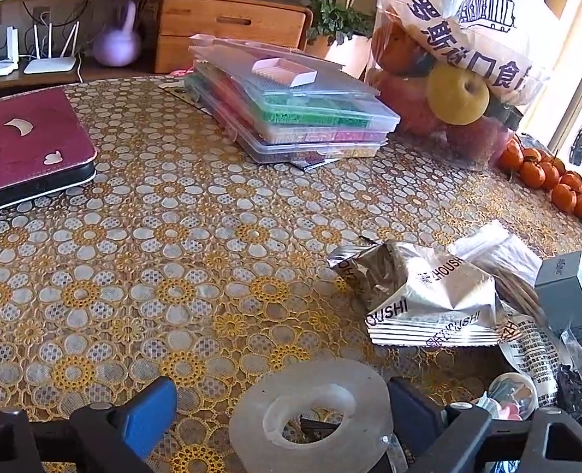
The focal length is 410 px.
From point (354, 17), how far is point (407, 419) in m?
1.589

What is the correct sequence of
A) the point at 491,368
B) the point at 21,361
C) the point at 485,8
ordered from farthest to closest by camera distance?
the point at 485,8, the point at 491,368, the point at 21,361

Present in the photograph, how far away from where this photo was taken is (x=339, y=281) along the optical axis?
23.3cm

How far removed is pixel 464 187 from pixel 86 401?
373 mm

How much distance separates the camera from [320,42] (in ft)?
4.626

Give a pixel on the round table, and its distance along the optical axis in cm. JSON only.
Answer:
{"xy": [176, 261], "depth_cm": 21.6}

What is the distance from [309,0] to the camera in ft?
4.556

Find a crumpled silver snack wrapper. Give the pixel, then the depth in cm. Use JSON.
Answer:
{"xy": [427, 305], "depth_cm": 17.3}

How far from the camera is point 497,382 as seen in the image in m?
0.171

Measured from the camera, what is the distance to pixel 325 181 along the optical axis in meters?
0.320

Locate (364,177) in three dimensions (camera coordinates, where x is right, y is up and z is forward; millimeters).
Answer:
(62, 50, 342)

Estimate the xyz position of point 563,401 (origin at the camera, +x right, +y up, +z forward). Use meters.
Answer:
(0.147, -0.083, 0.169)

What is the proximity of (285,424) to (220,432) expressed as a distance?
2.9 centimetres

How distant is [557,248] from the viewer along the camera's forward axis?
348 millimetres

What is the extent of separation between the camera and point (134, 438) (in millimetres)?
93

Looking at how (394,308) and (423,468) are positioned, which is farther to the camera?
(394,308)

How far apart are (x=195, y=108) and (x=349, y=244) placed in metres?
0.218

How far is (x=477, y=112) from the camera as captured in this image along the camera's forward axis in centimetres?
38.2

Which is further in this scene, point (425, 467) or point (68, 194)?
point (68, 194)
